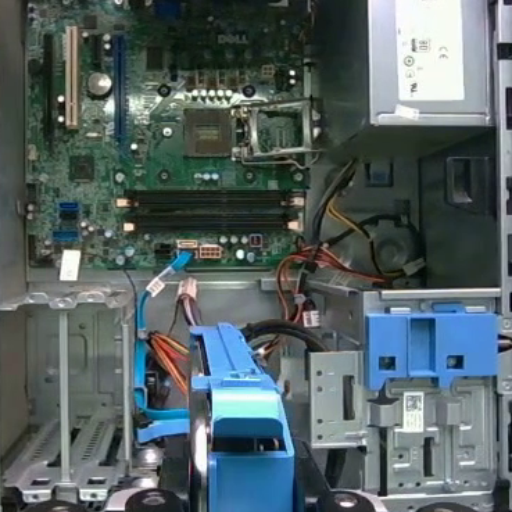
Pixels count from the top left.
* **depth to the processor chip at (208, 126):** 48.3 centimeters
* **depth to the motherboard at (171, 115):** 48.3 centimeters
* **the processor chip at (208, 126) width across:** 4.1 centimeters
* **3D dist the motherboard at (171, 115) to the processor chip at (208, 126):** 3.4 centimeters
